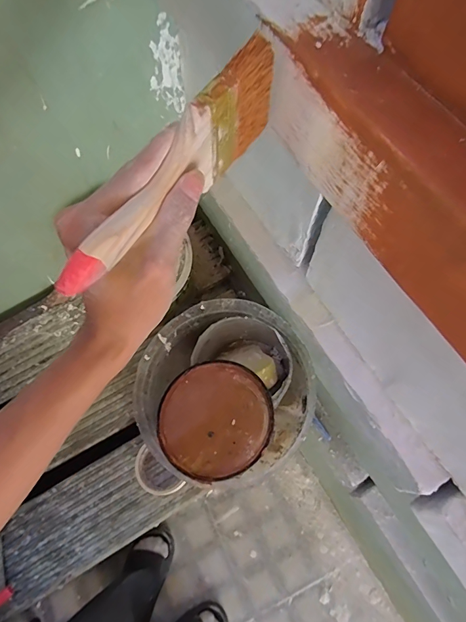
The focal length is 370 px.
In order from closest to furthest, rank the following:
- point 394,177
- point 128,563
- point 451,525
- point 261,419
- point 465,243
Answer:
point 465,243
point 394,177
point 451,525
point 261,419
point 128,563

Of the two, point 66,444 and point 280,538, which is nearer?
point 66,444

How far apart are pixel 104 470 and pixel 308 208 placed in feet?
1.797

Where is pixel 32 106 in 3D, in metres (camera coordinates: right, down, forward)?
(-0.230, -0.234, 0.429)

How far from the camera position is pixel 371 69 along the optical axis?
21.7 centimetres

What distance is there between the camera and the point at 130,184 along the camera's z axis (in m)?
0.211

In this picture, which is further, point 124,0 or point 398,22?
point 124,0

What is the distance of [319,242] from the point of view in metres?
0.393

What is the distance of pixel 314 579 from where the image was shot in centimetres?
100.3

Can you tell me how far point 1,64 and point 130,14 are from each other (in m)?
0.144

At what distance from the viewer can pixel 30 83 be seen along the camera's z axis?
16.14 inches

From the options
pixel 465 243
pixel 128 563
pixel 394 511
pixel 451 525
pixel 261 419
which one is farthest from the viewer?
pixel 128 563

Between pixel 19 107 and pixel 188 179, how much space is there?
33.1 centimetres

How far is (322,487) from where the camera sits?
107.5 centimetres

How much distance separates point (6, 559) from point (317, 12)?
31.35 inches

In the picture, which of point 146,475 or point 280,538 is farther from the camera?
point 280,538

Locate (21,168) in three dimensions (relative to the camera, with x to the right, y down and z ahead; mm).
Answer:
(-278, -187, 492)

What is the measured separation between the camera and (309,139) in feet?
0.825

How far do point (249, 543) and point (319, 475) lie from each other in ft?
0.889

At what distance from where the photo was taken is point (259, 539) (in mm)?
1046

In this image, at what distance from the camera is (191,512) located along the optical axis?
1.068m

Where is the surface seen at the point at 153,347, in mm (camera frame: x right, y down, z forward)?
(-109, 50, 518)

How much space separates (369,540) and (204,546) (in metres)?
0.450
